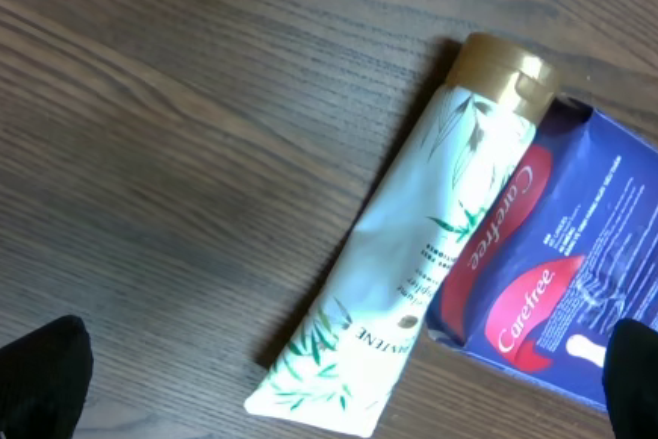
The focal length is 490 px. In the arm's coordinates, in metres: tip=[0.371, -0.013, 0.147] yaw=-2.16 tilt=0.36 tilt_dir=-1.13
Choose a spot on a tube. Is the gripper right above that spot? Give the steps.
Tube: pixel (324, 389)
Going straight down, the gripper lands at: (279, 194)
Offset right in the picture: about 0.018 m
Offset up in the picture: about -0.092 m
Picture right, in the arm's axes = (cos(yaw), sin(yaw)) = (cos(-2.16), sin(-2.16)) = (-0.556, -0.831)
Picture up, in the arm's axes = (-sin(yaw), cos(yaw)) = (0.831, -0.556)
Move = offset right * picture right + offset up * picture up = 0.018 * (-0.556, -0.831) + (-0.092) * (0.831, -0.556) = (-0.086, 0.036) m
Target = tip + move = (0.371, -0.013) + (-0.086, 0.036) = (0.285, 0.023) m
Length of the move = sqrt((-0.086)^2 + 0.036^2) = 0.093 m
Lined up (within 0.02 m)? 0.093 >= 0.02, so no
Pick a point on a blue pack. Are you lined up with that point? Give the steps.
Blue pack: pixel (608, 241)
Going straight down, the gripper lands at: (279, 194)
Offset right in the picture: about 0.140 m
Offset up in the picture: about -0.013 m
Picture right, in the arm's axes = (cos(yaw), sin(yaw)) = (cos(-2.16), sin(-2.16)) = (-0.556, -0.831)
Picture up, in the arm's axes = (-sin(yaw), cos(yaw)) = (0.831, -0.556)
Move = offset right * picture right + offset up * picture up = 0.140 * (-0.556, -0.831) + (-0.013) * (0.831, -0.556) = (-0.089, -0.109) m
Target = tip + move = (0.371, -0.013) + (-0.089, -0.109) = (0.282, -0.122) m
Length of the move = sqrt((-0.089)^2 + (-0.109)^2) = 0.141 m
Lined up (within 0.02 m)? 0.141 >= 0.02, so no
